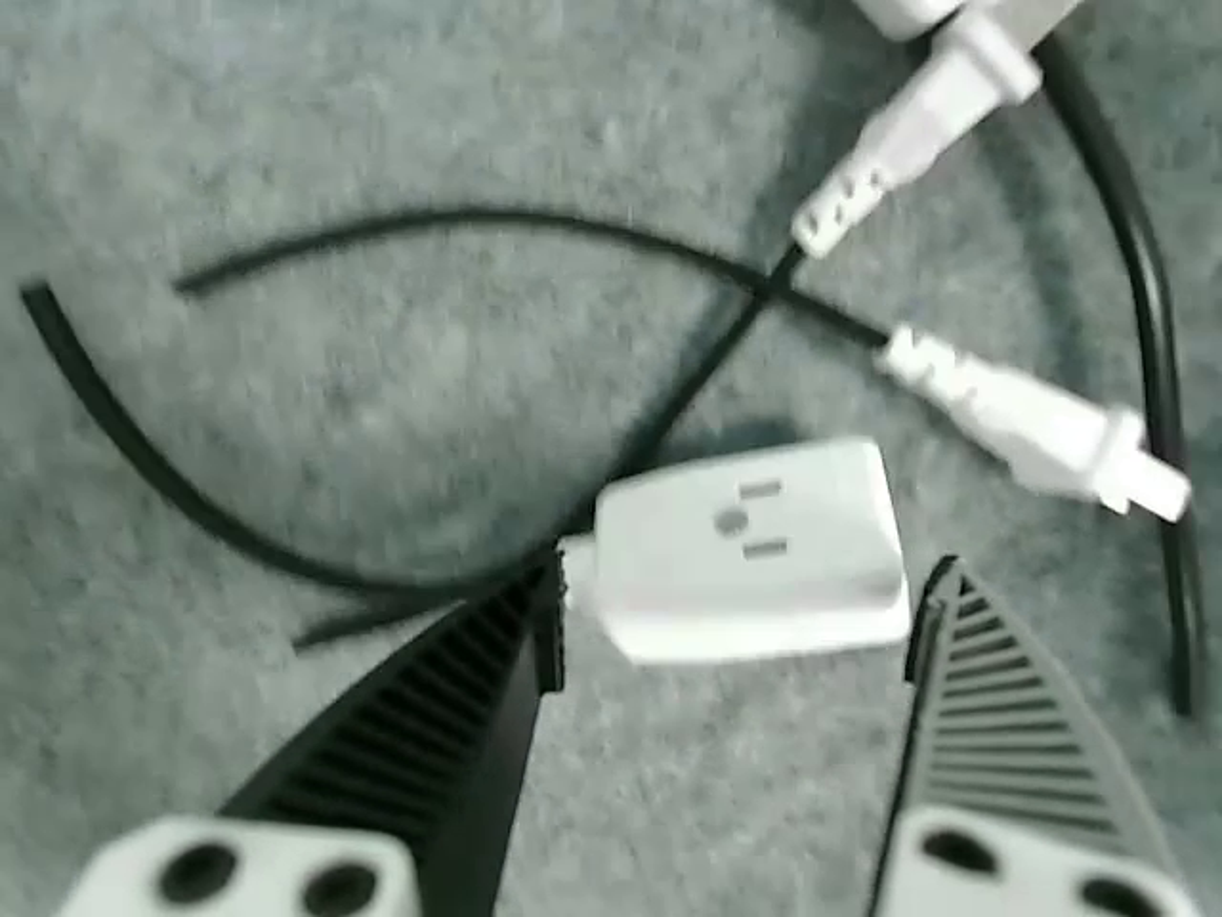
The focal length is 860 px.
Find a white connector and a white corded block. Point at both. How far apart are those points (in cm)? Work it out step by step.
White connector: pixel (1066, 447), depth: about 13.4 cm
White corded block: pixel (749, 554), depth: about 13.7 cm
Gap across the image: about 5.1 cm
Depth gap = 13.7 - 13.4 = 0.3 cm
Distance = sqrt(gap across the image^2 + depth gap^2) = sqrt(5.1^2 + 0.3^2) = 5.1 cm
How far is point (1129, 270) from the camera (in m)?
0.140
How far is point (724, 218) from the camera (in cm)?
14.5
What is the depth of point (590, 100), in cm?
14.1
